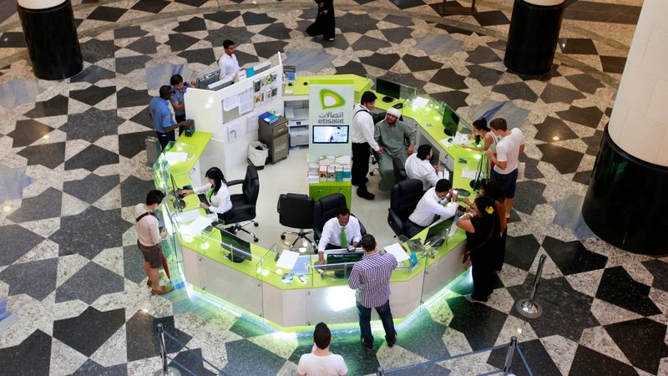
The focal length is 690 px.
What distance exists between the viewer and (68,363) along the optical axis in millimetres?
6621

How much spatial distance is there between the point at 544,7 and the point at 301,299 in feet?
22.6

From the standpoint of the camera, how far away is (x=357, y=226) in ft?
23.2

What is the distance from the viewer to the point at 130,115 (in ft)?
33.9

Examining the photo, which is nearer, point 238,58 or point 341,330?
point 341,330

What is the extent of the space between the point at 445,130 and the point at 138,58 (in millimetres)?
5851

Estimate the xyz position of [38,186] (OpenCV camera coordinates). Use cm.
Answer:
(-381, -2, 891)

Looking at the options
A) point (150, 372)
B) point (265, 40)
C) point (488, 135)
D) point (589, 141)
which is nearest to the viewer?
point (150, 372)

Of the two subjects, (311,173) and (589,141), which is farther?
(589,141)

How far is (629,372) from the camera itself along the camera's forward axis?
670cm

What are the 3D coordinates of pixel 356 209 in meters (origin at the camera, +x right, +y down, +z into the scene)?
(0.28, 0.27, 8.73)

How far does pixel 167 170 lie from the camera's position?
802 centimetres

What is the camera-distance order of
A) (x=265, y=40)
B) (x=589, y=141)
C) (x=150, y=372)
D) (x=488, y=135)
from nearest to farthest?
(x=150, y=372) → (x=488, y=135) → (x=589, y=141) → (x=265, y=40)

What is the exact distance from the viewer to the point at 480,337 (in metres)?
7.01

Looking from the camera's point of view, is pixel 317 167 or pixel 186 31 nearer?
pixel 317 167

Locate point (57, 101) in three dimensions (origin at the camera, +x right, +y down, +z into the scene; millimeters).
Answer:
(-4267, -1332, 10641)

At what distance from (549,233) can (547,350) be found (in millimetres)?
1917

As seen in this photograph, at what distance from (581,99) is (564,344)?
533cm

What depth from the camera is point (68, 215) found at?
8438 millimetres

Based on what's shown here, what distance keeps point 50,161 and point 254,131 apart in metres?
2.80

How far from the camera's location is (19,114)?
10320 mm

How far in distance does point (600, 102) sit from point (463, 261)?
201 inches

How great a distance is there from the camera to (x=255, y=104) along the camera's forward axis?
9109 millimetres
